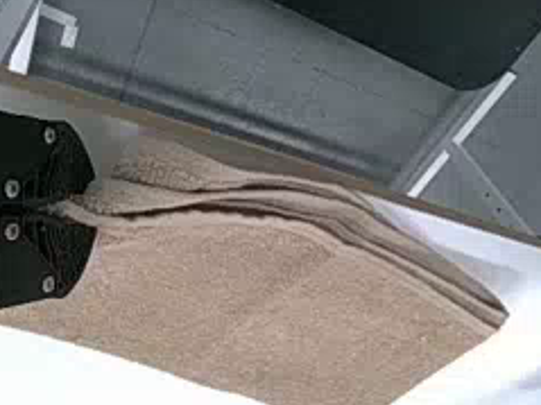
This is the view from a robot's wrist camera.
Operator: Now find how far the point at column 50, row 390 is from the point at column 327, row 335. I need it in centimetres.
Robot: 21.6 centimetres
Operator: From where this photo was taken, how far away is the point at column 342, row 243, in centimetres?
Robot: 30.0 centimetres
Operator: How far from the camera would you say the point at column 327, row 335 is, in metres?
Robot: 0.368 metres
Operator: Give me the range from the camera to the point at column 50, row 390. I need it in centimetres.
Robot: 37.3 centimetres
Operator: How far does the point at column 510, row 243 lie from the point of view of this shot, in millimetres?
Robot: 366 millimetres
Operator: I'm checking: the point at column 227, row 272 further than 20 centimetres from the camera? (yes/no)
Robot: yes
